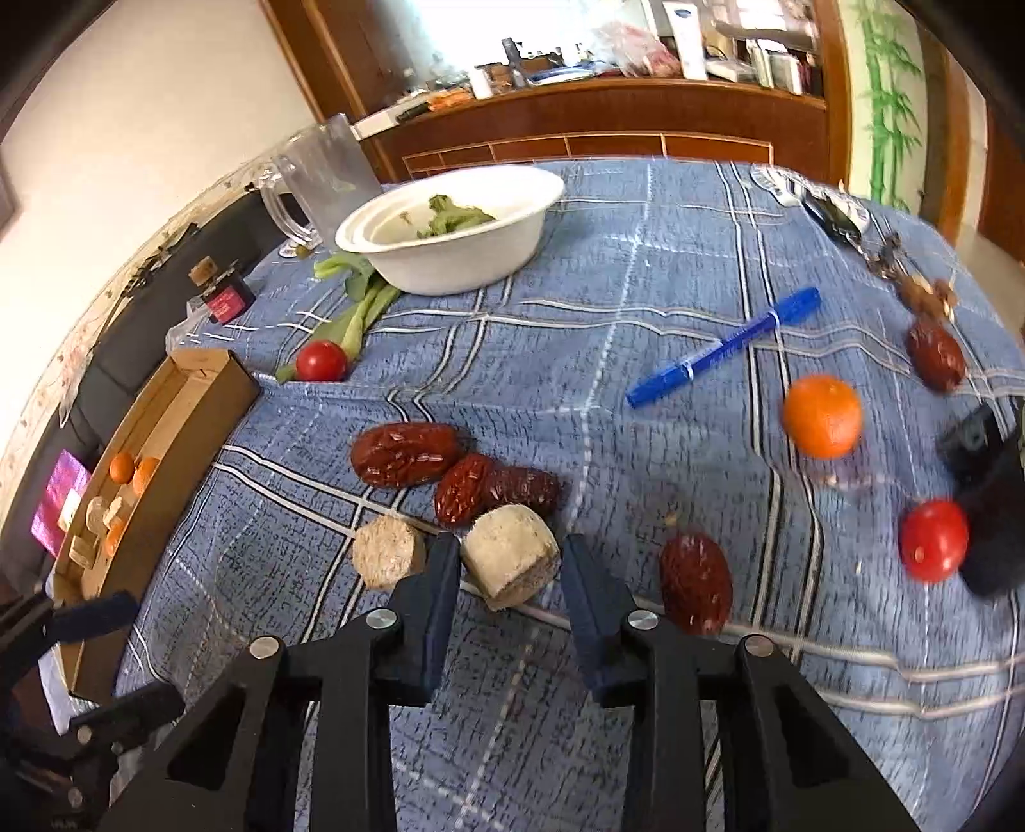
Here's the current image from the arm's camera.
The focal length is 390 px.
If every pixel's x is replaced by the image width minus x, which side of the beige cylindrical chunk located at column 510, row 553 does the tomato located at column 321, row 359 land on, left or right?
a. right b. left
a. right
If you average the pixel positions of the tomato located at column 321, row 359 and the beige cylindrical chunk, is the result to the right or left of the tomato located at column 321, row 359?
a. left b. right
b. right
If the camera focused exactly on the beige cylindrical chunk, would the tomato located at column 321, row 359 be blurred because it lies behind the focus or in front of the focus?
a. behind the focus b. in front of the focus
a. behind the focus
If a photographer sorted just the beige cylindrical chunk and the tomato located at column 321, row 359 into near and far layers, would the beige cylindrical chunk go in the foreground or the background?
a. the foreground b. the background
a. the foreground
